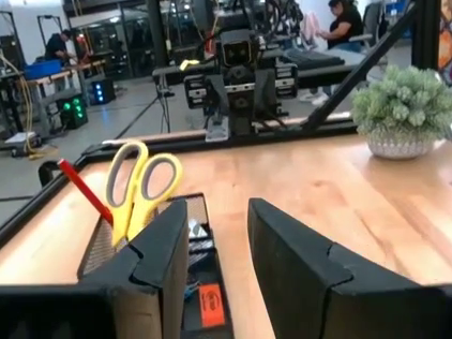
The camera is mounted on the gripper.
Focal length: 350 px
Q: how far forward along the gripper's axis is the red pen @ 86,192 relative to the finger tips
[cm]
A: 17.8
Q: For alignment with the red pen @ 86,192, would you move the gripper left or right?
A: left
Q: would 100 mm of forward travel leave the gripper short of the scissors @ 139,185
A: Yes.
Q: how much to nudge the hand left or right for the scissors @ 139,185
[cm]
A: left: 5.1
